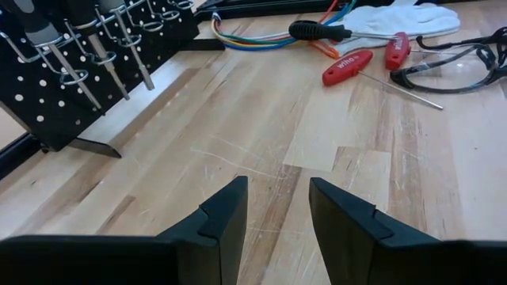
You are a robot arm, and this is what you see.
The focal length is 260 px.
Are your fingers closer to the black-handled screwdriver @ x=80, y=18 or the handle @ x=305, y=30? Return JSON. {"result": "black-handled screwdriver"}
